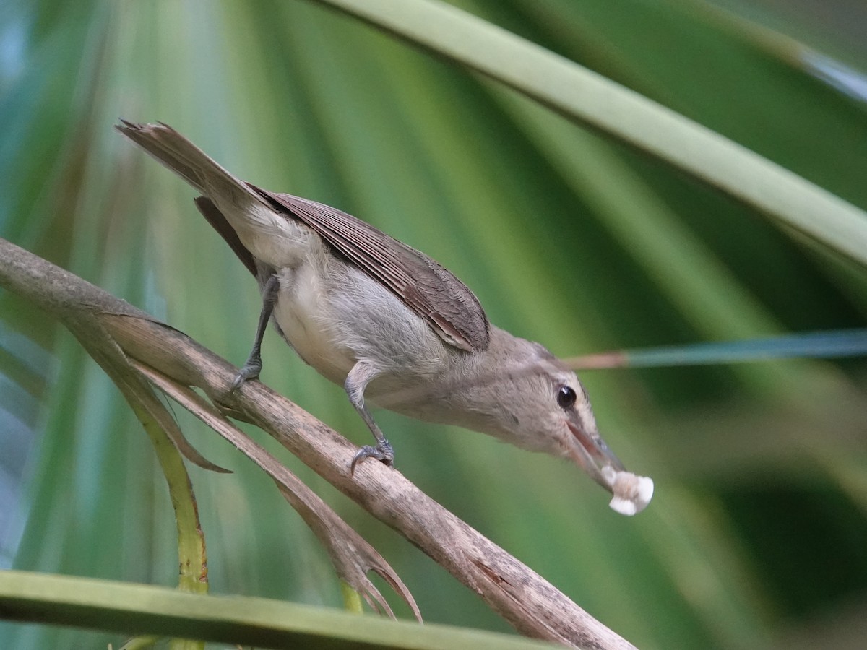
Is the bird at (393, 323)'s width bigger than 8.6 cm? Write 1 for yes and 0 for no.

0

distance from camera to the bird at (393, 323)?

approximately 27.0 cm

